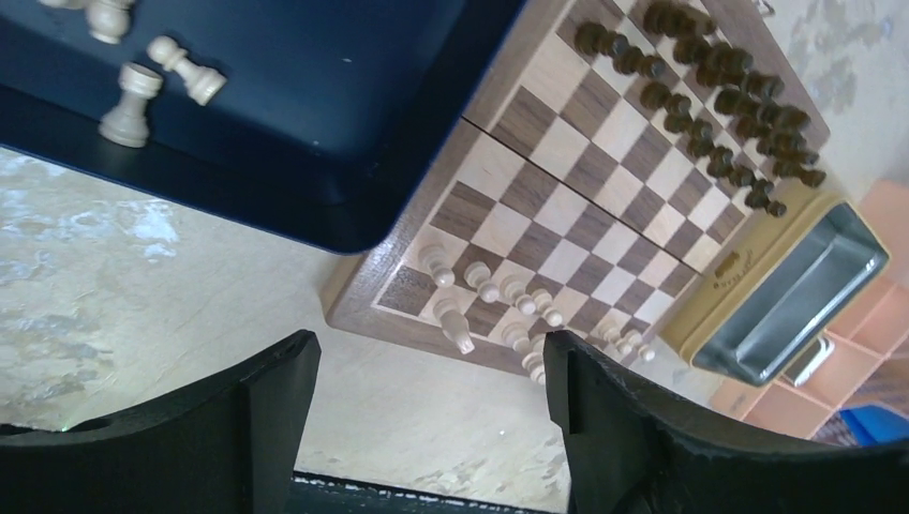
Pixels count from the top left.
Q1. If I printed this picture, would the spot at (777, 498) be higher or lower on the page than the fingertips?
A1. Lower

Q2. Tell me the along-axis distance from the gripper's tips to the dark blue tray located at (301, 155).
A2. 11.8 centimetres

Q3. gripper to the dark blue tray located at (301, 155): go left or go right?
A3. Left

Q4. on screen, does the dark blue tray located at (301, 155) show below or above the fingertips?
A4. Above

